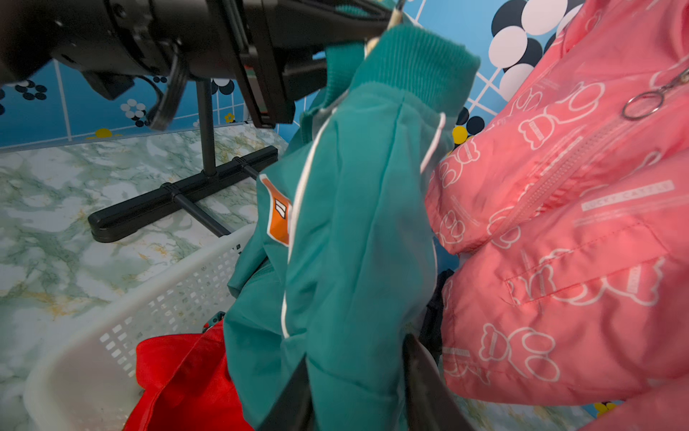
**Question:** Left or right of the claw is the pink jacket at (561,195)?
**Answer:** Right

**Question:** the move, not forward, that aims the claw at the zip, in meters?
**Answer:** 0.188 meters right, then 0.032 meters up

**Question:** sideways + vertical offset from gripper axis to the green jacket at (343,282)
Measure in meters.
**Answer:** 0.005 meters left, then 0.035 meters up

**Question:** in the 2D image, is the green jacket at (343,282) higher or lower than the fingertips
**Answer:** Higher

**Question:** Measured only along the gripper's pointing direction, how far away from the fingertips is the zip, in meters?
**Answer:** About 0.145 meters

